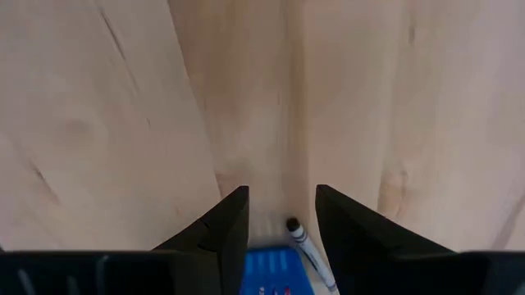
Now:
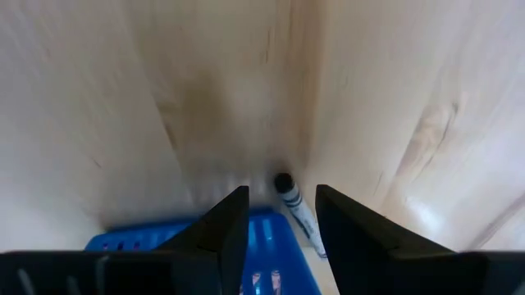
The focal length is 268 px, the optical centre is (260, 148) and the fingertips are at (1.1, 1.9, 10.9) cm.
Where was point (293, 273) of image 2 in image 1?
[301, 293]
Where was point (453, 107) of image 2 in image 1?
[402, 174]
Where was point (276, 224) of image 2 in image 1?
[289, 256]
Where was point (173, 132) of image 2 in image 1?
[222, 189]
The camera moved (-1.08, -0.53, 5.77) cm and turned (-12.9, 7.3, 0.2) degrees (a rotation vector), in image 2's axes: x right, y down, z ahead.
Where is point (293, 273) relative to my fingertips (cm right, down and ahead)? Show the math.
Match in image 1: (301, 293)
Lens distortion: small
Without the rotation = (301, 293) rotated by (12.9, -7.3, -0.2) degrees = (265, 221)
Disparity in y = 221 - 273 = -52 px
Pixels from centre = 221 - 148 = 73 px
Depth = (focal length · move down - pixels from centre · move ahead) / disparity = (268 · (-0.53) - 73 · 5.77) / (-52) = (-142.04 - 421.21) / (-52) = -563.25 / (-52) = 10.8 cm
Right of the camera = (x - centre x) · depth / focal length = (293 - 260) · 10.8 / 268 = 1.3 cm
Down from the camera = (y - centre y) · depth / focal length = (273 - 148) · 10.8 / 268 = 5.0 cm
From the fingertips = (right, down, depth) - fingertips = (1.3, 5.0, 10.8) - (1.1, 1.9, 10.9) = (0.2, 3.1, -0.1) cm
Between the fingers? no
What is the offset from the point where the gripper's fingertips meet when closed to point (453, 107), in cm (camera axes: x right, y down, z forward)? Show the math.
Match in image 1: (402, 174)
Lens distortion: small
Without the rotation = (402, 174) rotated by (12.9, -7.3, -0.2) degrees = (361, 113)
Disparity in x = 361 - 453 = -92 px
Pixels from centre = 361 - 260 = 101 px
Depth = (focal length · move right - pixels from centre · move ahead) / disparity = (268 · (-1.08) - 101 · 5.77) / (-92) = (-289.44 - 582.77) / (-92) = -872.21 / (-92) = 9.5 cm
Right of the camera = (x - centre x) · depth / focal length = (453 - 260) · 9.5 / 268 = 6.8 cm
Down from the camera = (y - centre y) · depth / focal length = (107 - 148) · 9.5 / 268 = -1.5 cm
From the fingertips = (right, down, depth) - fingertips = (6.8, -1.5, 9.5) - (1.1, 1.9, 10.9) = (5.7, -3.4, -1.4) cm
Between the fingers? no
